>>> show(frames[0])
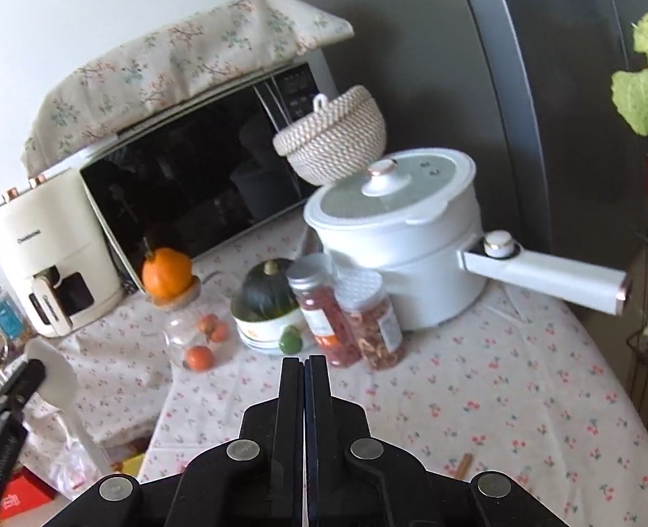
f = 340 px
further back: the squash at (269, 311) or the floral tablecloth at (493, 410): The squash
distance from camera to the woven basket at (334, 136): 54.5 cm
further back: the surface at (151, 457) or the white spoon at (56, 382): The surface at (151, 457)
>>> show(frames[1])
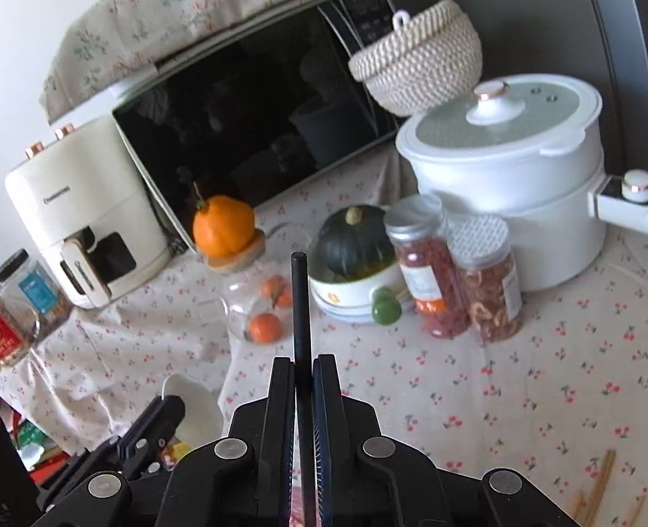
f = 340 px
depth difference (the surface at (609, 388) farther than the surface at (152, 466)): 9.2 cm
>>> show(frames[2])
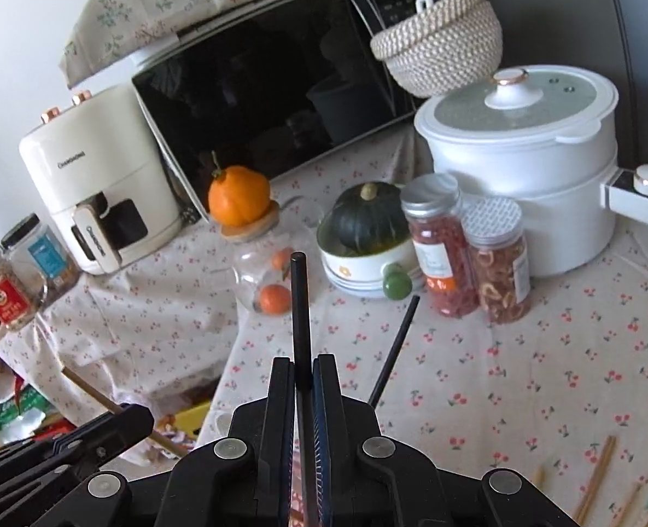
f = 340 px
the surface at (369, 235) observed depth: 47.0 cm
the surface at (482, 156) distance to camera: 34.4 cm
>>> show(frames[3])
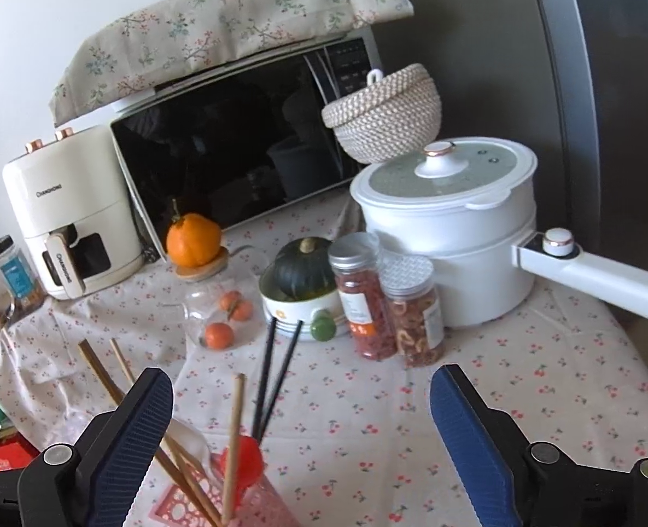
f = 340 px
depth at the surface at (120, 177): 69.5 cm
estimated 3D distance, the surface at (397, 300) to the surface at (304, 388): 16.4 cm
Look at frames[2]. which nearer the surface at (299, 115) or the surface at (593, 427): The surface at (593, 427)
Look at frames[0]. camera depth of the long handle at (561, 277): 37.2 cm
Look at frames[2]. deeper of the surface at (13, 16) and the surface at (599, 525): The surface at (13, 16)
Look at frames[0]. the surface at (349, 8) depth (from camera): 76.4 cm
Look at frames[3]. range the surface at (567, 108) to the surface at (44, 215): 89.2 cm
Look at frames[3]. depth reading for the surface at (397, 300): 41.5 cm
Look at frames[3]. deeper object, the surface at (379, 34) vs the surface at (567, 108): The surface at (379, 34)
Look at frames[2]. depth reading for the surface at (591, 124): 28.3 cm
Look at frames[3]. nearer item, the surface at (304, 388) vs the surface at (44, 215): The surface at (304, 388)
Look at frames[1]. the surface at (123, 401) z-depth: 66.5 cm
